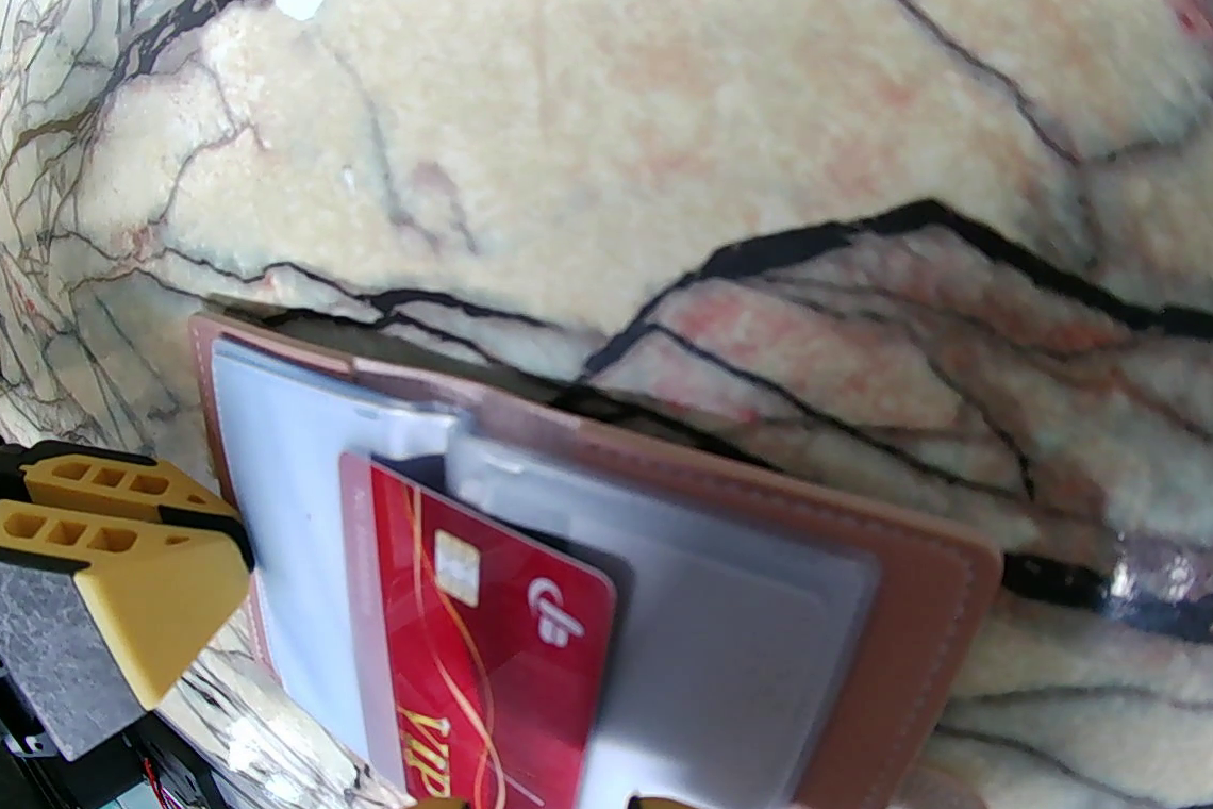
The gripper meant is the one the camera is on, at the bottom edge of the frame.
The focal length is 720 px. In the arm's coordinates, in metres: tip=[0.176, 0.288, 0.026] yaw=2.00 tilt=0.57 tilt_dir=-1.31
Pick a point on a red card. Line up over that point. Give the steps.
Red card: pixel (494, 655)
Going straight down, the gripper lands at: (621, 712)
Offset right in the image ~ -0.022 m
Offset up in the image ~ 0.002 m
Image right, in the arm's axes = (cos(yaw), sin(yaw)) = (cos(2.00), sin(2.00)) = (-0.416, 0.909)
Image up, in the arm's axes = (-sin(yaw), cos(yaw)) = (-0.909, -0.416)
Move = offset right * image right + offset up * image up = -0.022 * (-0.416, 0.909) + 0.002 * (-0.909, -0.416) = (0.007, -0.021) m
Target = tip + move = (0.176, 0.288) + (0.007, -0.021) = (0.183, 0.267) m
Distance to move = sqrt(0.007**2 + (-0.021)**2) = 0.022 m
Lined up before moving (within 0.02 m)? 0.022 >= 0.02, so no
